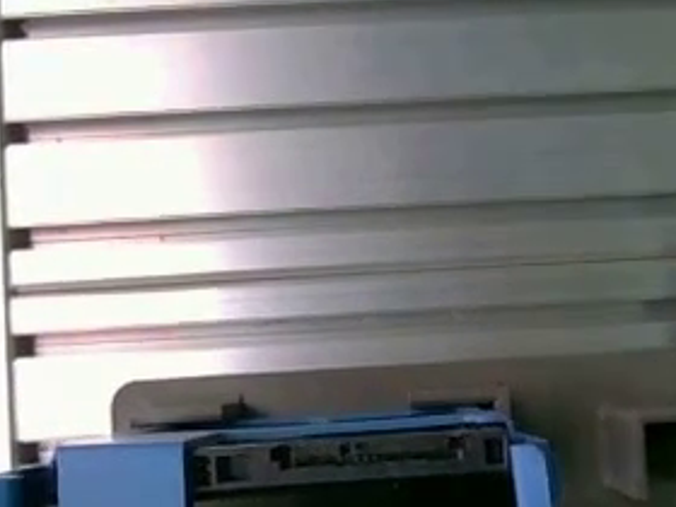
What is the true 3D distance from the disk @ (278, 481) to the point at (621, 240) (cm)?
20.3cm

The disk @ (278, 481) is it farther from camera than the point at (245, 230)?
no

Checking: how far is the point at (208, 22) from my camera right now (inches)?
14.6in

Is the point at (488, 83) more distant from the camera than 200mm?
yes

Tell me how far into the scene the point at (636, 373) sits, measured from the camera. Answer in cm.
34.2cm

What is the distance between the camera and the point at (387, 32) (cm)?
36.6cm

